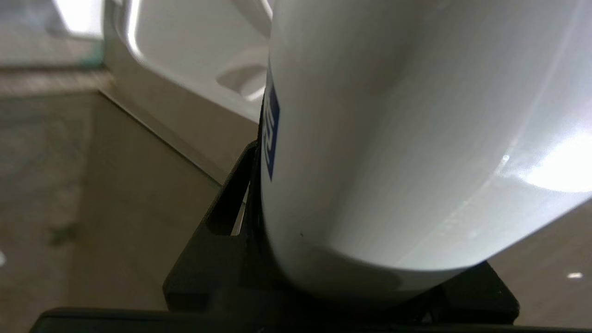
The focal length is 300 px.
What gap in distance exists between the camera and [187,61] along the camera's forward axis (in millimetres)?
291

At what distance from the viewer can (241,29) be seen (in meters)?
0.263

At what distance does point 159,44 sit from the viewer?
290 millimetres

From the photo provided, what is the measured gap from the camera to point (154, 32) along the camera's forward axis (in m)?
0.286

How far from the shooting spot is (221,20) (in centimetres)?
26.3

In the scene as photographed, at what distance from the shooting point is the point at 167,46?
0.288 m

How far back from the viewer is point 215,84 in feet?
0.974
